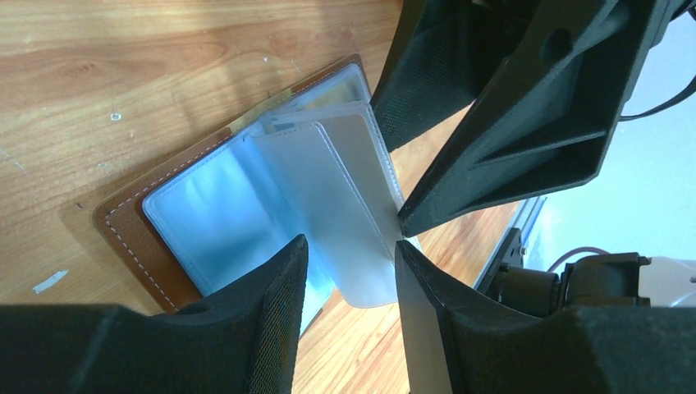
The point at (425, 264) or the point at (451, 101): which one is nearer the camera? Reply in plain English.
The point at (425, 264), it seems.
How far does the point at (66, 273) lie from the point of view of this shot? Roughly is fine. Reply in plain English.
Approximately 0.11 m.
Is the gap between the camera and the point at (467, 177) smaller than 0.092 m? Answer yes or no.
No.
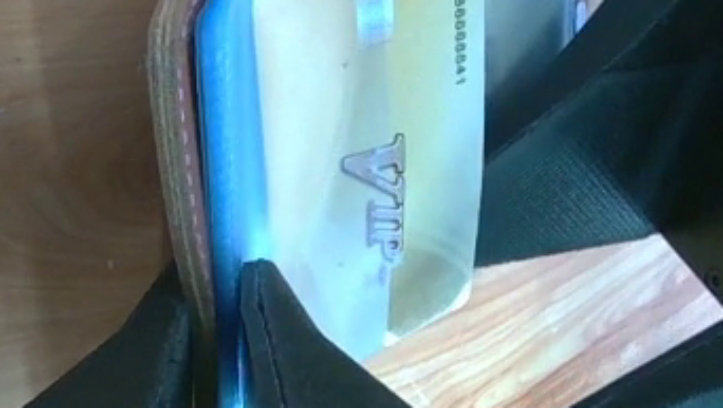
The point at (284, 15) or the point at (474, 225): which one is nearer the camera? Reply in plain English.
The point at (284, 15), it seems.
How far does the point at (180, 208) lie from the point of view of this shot? Roughly is fine. Reply in plain English.
Approximately 0.14 m.
Is the gap between the camera and the point at (609, 313) smaller than 0.2 m? Answer yes or no.
No.
